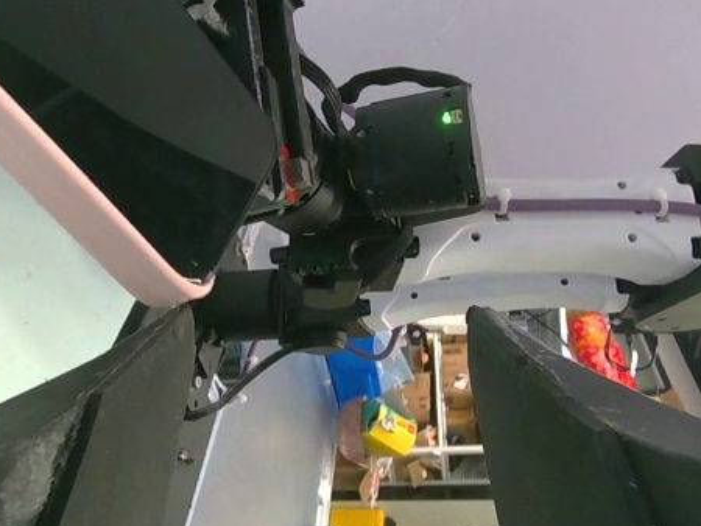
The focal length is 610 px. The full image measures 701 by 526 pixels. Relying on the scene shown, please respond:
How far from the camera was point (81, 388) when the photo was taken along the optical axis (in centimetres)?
9.0

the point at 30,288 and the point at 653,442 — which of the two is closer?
the point at 653,442

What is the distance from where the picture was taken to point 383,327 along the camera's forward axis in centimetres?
47.3

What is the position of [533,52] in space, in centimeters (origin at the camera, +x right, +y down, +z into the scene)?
(20.3, -23.7, 66.8)

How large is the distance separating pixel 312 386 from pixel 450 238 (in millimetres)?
615

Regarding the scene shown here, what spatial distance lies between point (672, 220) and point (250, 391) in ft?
1.430

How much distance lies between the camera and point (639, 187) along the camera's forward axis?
35.5 cm

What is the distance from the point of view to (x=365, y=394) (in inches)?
40.97

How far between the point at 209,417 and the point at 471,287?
0.248 meters

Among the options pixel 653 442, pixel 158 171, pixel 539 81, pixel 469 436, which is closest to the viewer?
pixel 653 442

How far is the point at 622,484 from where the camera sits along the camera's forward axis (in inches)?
2.69

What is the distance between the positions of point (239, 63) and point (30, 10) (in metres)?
0.080

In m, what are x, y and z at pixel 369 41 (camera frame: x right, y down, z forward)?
(0.021, -0.254, 0.678)

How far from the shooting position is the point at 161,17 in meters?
0.146

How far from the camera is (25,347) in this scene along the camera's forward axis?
30.6 cm

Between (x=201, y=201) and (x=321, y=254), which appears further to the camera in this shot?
(x=321, y=254)

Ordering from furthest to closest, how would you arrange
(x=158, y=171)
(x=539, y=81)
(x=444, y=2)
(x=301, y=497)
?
(x=301, y=497) → (x=539, y=81) → (x=444, y=2) → (x=158, y=171)

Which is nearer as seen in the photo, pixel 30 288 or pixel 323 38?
pixel 30 288

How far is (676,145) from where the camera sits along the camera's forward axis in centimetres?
72.5

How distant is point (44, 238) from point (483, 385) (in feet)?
0.922

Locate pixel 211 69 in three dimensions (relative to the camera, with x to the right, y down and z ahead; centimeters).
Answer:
(-3.8, -5.3, 16.0)

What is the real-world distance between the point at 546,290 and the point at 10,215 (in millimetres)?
333

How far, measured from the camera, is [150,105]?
0.137 m
